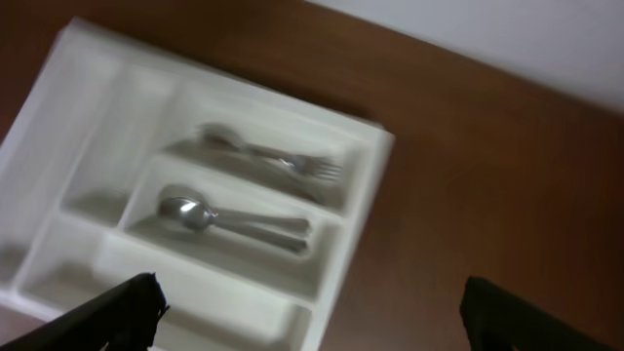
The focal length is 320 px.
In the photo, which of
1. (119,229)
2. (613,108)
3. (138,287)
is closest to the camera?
(138,287)

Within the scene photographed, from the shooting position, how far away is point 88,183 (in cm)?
40.1

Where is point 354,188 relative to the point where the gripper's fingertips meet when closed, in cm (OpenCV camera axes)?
(5.3, -1.8, 27.4)

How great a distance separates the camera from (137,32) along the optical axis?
0.46 metres

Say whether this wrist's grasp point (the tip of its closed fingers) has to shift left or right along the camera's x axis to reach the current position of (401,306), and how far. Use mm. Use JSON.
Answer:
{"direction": "right", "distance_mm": 115}

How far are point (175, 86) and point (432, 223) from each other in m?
0.37

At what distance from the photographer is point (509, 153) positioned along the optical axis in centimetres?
42.5

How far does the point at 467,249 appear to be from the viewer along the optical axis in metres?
0.40

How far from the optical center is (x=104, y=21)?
0.47m

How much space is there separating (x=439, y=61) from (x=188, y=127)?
361 mm

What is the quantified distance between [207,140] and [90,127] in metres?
0.14

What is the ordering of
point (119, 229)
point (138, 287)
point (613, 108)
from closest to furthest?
point (138, 287) < point (119, 229) < point (613, 108)

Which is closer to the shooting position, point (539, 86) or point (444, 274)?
point (444, 274)

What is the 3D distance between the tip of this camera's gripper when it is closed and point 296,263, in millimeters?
310

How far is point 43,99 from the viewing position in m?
0.40

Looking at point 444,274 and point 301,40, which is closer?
point 444,274

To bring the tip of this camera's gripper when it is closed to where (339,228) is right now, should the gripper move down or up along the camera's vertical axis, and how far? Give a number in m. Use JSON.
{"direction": "down", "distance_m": 0.027}

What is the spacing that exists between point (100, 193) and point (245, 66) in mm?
258

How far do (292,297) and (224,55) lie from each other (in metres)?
0.34

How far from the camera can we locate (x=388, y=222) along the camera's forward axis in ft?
1.35

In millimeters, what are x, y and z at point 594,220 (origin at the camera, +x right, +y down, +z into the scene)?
(372, 61, 409)

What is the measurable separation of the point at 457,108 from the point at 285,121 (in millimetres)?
240

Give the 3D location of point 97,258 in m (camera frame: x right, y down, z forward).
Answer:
(-0.273, 0.109, 0.405)

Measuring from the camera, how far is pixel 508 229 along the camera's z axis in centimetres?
40.8

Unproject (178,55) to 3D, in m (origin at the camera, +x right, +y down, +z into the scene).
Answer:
(-0.188, -0.172, 0.454)

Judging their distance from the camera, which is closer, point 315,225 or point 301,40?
point 315,225

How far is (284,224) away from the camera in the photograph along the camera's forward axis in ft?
1.33
